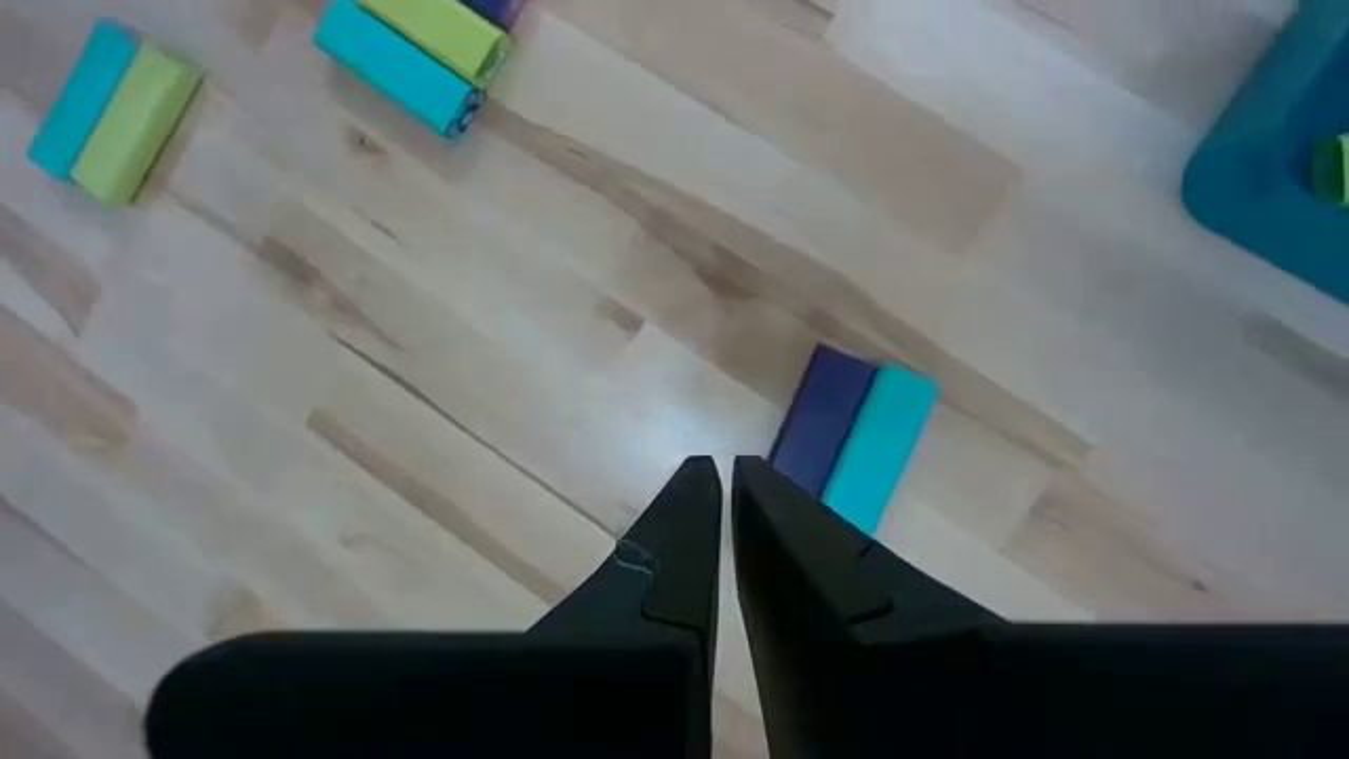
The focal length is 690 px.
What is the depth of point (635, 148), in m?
0.290
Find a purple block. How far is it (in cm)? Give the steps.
Pixel: (835, 382)
Opposite edges: (791, 408), (848, 432)
Apparent size = sqrt((848 - 791)**2 + (432 - 408)**2) = 62 px
Real size ~ 2.4 cm
Distance = focal length * real size / apparent size = 690 * 2.4 / 62 = 26.7 cm
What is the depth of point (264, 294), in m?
0.323
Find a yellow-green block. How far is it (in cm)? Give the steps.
Pixel: (157, 87)
Opposite edges: (97, 195), (174, 57)
Apparent size = sqrt((174 - 97)**2 + (195 - 57)**2) = 158 px
Real size ~ 7.4 cm
Distance = focal length * real size / apparent size = 690 * 7.4 / 158 = 32.3 cm
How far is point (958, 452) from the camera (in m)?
0.276
